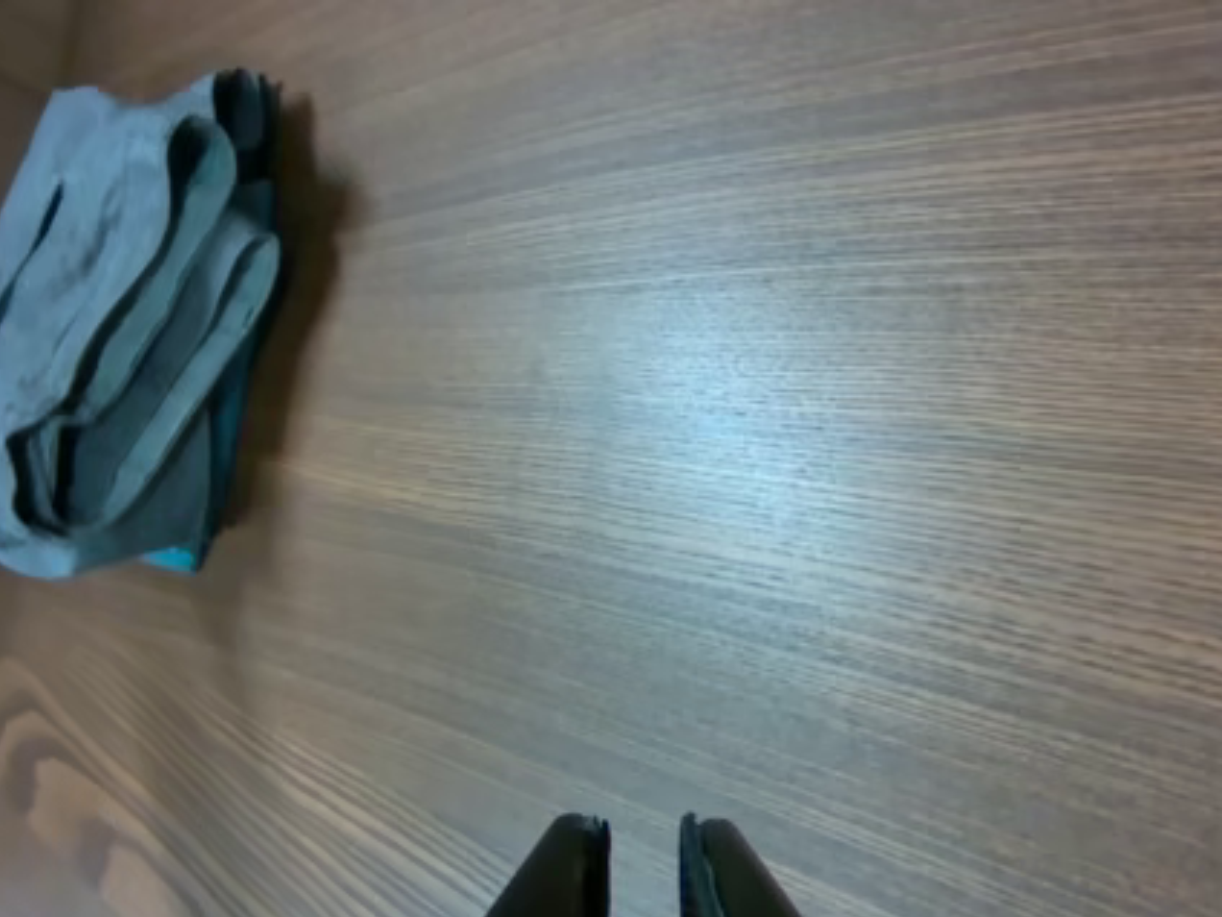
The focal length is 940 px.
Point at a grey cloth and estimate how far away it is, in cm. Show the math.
Location: (122, 284)
Opposite edges: (32, 575), (165, 103)
Span in pixels = √((165 − 32)² + (575 − 103)²) = 490 px
Actual span ≈ 24.6 cm
Depth = focal length × actual span / span in pixels = 940 × 24.6 / 490 = 47.2 cm
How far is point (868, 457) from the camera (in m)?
0.285
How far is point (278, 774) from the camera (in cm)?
45.5
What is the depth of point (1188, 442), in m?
0.232
